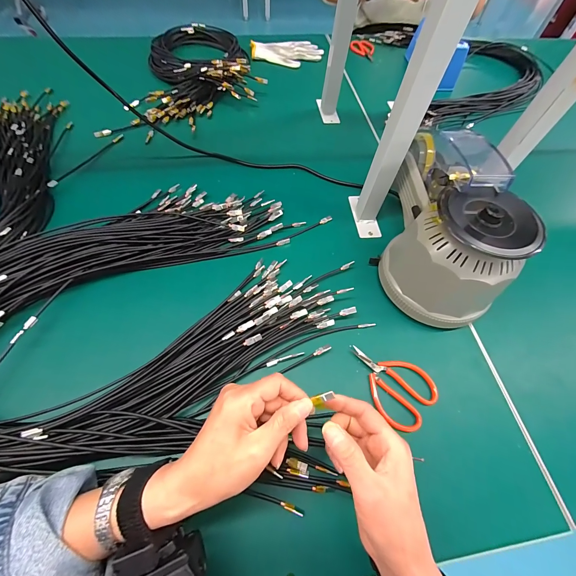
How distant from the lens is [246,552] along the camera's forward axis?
282mm

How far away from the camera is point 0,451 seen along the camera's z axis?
27.1 centimetres

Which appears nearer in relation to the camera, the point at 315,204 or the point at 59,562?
the point at 59,562

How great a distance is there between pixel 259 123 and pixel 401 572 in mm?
730

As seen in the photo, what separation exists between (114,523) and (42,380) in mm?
251

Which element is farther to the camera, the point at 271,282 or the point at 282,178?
the point at 282,178

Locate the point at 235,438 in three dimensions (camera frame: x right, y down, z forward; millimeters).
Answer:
(-39, 112, 207)

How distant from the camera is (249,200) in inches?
19.49

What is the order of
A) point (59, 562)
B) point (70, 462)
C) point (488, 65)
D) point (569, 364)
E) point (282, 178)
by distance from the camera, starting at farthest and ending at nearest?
point (488, 65), point (282, 178), point (569, 364), point (70, 462), point (59, 562)

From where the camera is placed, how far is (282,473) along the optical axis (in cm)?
29.8

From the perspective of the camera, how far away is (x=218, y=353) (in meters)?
0.347

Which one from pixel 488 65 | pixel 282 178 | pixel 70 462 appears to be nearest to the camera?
pixel 70 462

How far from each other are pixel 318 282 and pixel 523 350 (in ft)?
1.010

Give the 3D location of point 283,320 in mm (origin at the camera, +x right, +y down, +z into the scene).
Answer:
(-6, 44, 375)

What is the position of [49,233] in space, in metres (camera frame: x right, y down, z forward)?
(-0.361, -0.082, 0.423)

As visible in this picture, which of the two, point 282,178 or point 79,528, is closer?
point 79,528

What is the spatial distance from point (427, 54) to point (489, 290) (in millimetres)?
277

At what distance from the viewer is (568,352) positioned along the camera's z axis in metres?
0.388

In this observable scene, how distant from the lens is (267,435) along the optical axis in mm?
212

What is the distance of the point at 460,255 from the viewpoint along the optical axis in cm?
31.7

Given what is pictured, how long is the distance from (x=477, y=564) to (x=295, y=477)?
1956 millimetres

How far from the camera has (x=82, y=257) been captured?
407mm

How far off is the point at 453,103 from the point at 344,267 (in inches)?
23.82
